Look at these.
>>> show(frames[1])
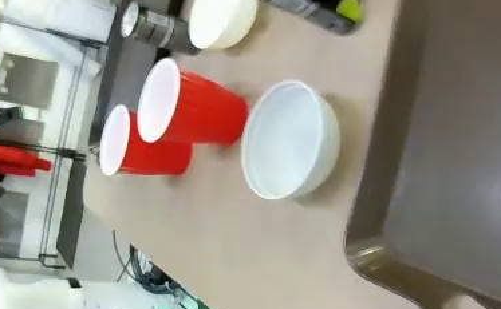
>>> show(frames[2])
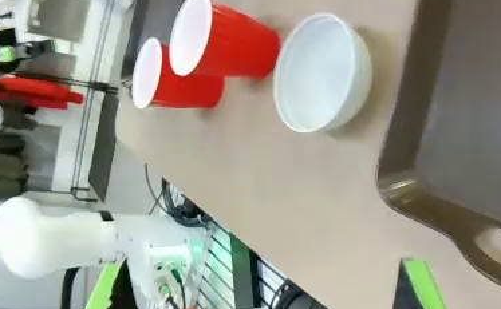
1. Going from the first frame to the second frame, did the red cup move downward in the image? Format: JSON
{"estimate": "no"}
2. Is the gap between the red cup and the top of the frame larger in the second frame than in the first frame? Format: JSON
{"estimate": "no"}
